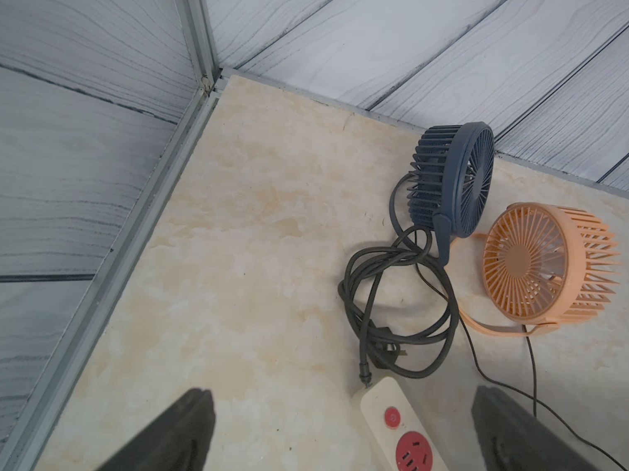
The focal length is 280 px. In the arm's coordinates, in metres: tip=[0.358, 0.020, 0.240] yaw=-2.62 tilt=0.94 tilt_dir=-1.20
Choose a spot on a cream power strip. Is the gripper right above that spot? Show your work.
Cream power strip: pixel (390, 425)
Spot straight below the gripper: (292, 388)
Error right in the picture ≈ 0.097 m
Error up in the picture ≈ -0.032 m
Picture right, in the arm's axes = (cos(yaw), sin(yaw)) = (cos(-2.62), sin(-2.62)) = (-0.867, -0.498)
Picture up, in the arm's axes = (-sin(yaw), cos(yaw)) = (0.498, -0.867)
Move = error right · picture right + error up · picture up = 0.097 · (-0.867, -0.498) + (-0.032) · (0.498, -0.867) = (-0.100, -0.021) m
Target = tip + move = (0.358, 0.020) + (-0.100, -0.021) = (0.258, -0.001) m
Length of the move = √((-0.100)² + (-0.021)²) = 0.102 m
Lined up (within 0.02 m)? 0.102 ≥ 0.02, so no
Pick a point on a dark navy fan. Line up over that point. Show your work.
Dark navy fan: pixel (454, 157)
Spot straight below the gripper: (292, 388)
Error right in the picture ≈ 0.148 m
Error up in the picture ≈ 0.203 m
Picture right, in the arm's axes = (cos(yaw), sin(yaw)) = (cos(-2.62), sin(-2.62)) = (-0.867, -0.498)
Picture up, in the arm's axes = (-sin(yaw), cos(yaw)) = (0.498, -0.867)
Move = error right · picture right + error up · picture up = 0.148 · (-0.867, -0.498) + 0.203 · (0.498, -0.867) = (-0.027, -0.250) m
Target = tip + move = (0.358, 0.020) + (-0.027, -0.250) = (0.331, -0.230) m
Length of the move = √((-0.027)² + (-0.250)²) = 0.251 m
Already lined up (within 0.02 m)? 0.251 ≥ 0.02, so no
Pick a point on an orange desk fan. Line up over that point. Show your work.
Orange desk fan: pixel (548, 251)
Spot straight below the gripper: (292, 388)
Error right in the picture ≈ 0.241 m
Error up in the picture ≈ 0.116 m
Picture right, in the arm's axes = (cos(yaw), sin(yaw)) = (cos(-2.62), sin(-2.62)) = (-0.867, -0.498)
Picture up, in the arm's axes = (-sin(yaw), cos(yaw)) = (0.498, -0.867)
Move = error right · picture right + error up · picture up = 0.241 · (-0.867, -0.498) + 0.116 · (0.498, -0.867) = (-0.151, -0.221) m
Target = tip + move = (0.358, 0.020) + (-0.151, -0.221) = (0.207, -0.201) m
Length of the move = √((-0.151)² + (-0.221)²) = 0.268 m
Already lined up (within 0.02 m)? 0.268 ≥ 0.02, so no
